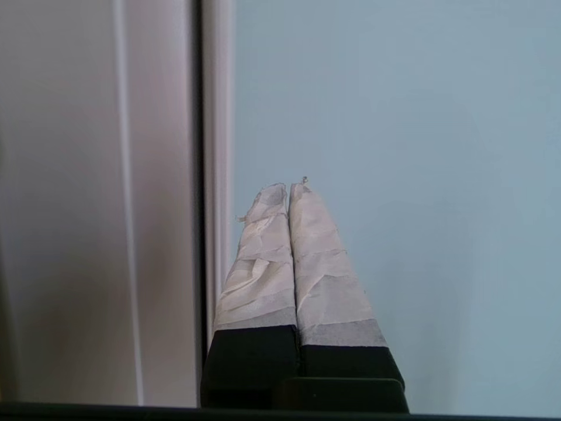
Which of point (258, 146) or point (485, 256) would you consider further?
point (485, 256)

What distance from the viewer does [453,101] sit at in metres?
0.396

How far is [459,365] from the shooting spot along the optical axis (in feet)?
1.565

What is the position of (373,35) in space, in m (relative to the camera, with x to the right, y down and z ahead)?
(0.083, -0.158, 0.355)

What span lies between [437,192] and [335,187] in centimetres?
11.3

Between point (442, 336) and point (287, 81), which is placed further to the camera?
point (442, 336)

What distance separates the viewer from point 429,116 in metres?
0.396

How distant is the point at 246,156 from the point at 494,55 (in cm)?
25.4

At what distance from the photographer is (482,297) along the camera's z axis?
0.448 metres

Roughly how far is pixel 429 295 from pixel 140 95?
37.5cm

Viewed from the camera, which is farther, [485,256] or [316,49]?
[485,256]

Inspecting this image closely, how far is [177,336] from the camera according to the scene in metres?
0.369

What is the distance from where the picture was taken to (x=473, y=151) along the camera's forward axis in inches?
15.92

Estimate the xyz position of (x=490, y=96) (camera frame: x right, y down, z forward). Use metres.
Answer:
(0.206, -0.113, 0.395)

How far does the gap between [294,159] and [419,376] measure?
0.319 m

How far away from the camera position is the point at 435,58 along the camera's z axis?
15.00 inches

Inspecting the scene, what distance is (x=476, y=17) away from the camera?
1.209 ft

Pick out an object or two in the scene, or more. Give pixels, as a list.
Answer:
- glass (427,175)
